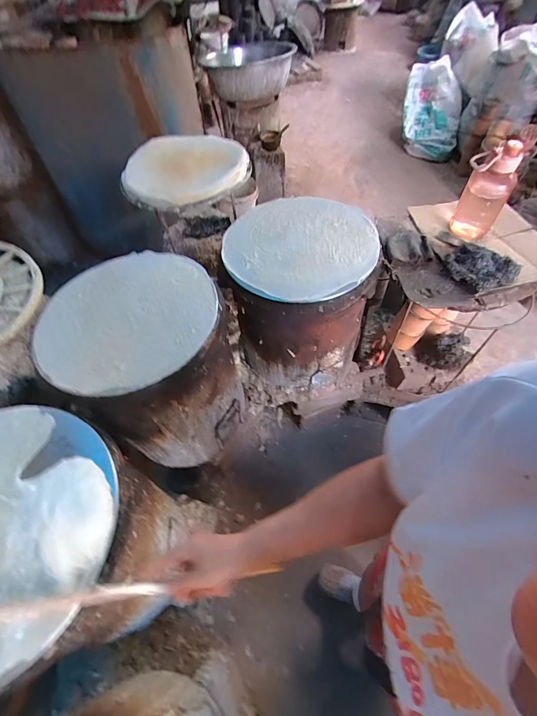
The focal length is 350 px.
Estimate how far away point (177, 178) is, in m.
1.028
